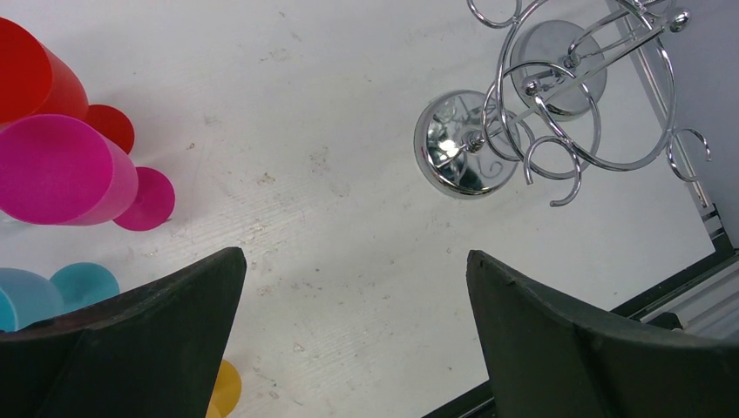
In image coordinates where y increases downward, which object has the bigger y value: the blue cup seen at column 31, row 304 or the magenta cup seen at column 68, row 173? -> the blue cup
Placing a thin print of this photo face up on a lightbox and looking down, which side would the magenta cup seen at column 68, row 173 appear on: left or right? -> left
